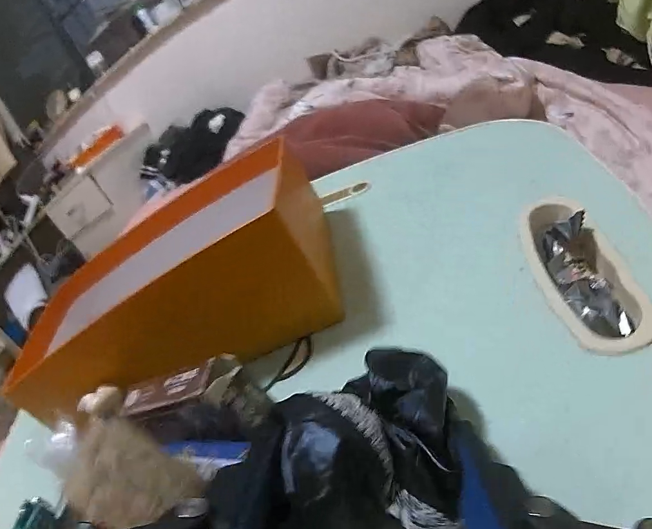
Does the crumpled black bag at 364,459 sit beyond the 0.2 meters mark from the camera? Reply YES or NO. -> NO
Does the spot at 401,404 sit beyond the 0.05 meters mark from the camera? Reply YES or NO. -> YES
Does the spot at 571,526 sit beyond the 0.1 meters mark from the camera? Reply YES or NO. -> NO
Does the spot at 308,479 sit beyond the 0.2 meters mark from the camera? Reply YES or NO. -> NO
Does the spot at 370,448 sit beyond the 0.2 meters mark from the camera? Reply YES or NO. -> NO
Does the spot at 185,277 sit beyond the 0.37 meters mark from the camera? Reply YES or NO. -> NO
